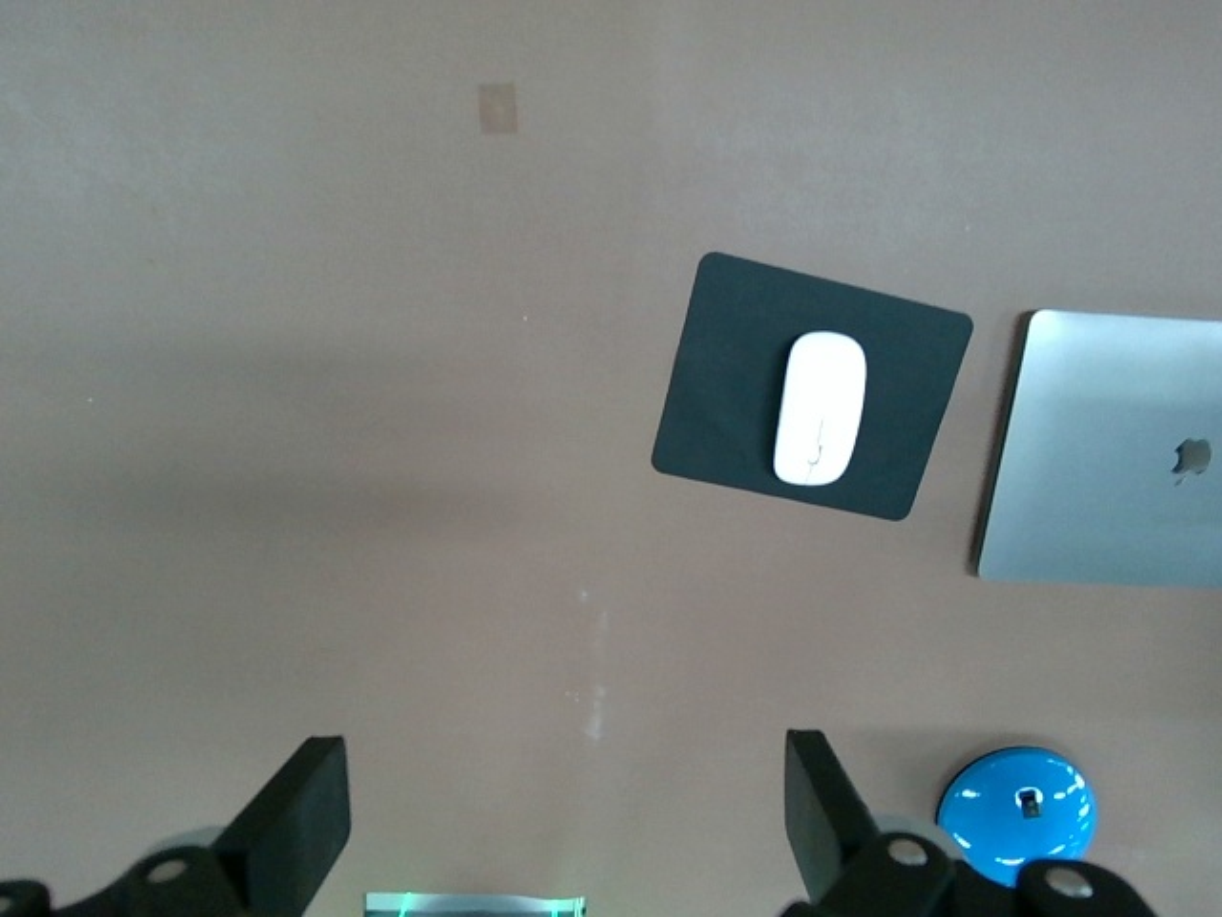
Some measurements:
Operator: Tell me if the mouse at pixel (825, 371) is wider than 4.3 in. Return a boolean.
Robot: false
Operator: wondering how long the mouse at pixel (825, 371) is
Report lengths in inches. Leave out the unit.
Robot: 4.4
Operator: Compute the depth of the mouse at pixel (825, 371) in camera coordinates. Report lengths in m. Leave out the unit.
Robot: 0.521
